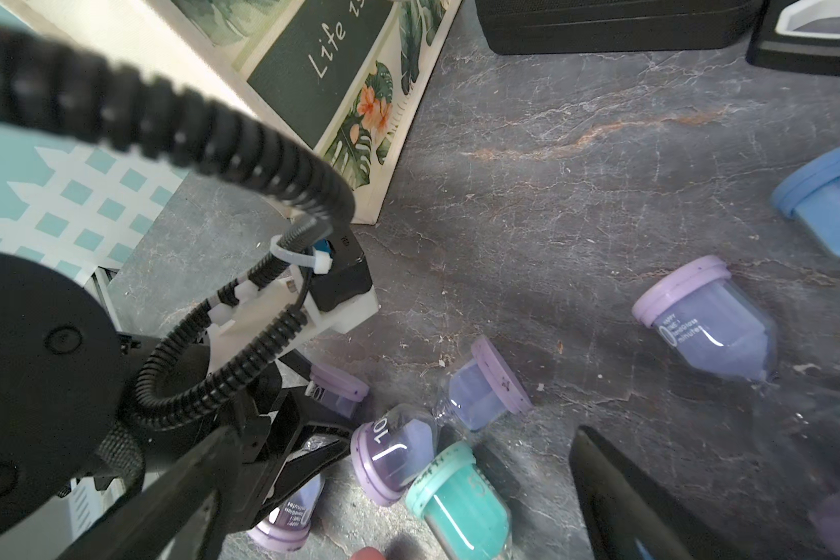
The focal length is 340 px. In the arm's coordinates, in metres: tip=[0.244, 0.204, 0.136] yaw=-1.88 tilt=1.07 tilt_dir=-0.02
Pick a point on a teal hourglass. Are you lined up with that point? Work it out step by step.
Teal hourglass: pixel (458, 507)
Spot straight below the gripper: (511, 467)
Gap right in the image ≈ -0.020 m
Gap up in the image ≈ -0.016 m
Image right, in the arm's axes = (cos(yaw), sin(yaw)) = (cos(-1.88), sin(-1.88)) = (-0.304, -0.953)
Image up, in the arm's axes = (-sin(yaw), cos(yaw)) = (0.953, -0.304)
Move = gap right * image right + gap up * image up = -0.020 * (-0.304, -0.953) + (-0.016) * (0.953, -0.304) = (-0.009, 0.024) m
Goal = tip + move = (0.244, 0.204) + (-0.009, 0.024) = (0.235, 0.228) m
Length of the move = sqrt((-0.009)^2 + 0.024^2) = 0.026 m
Lined up (within 0.02 m)? 0.026 >= 0.02, so no
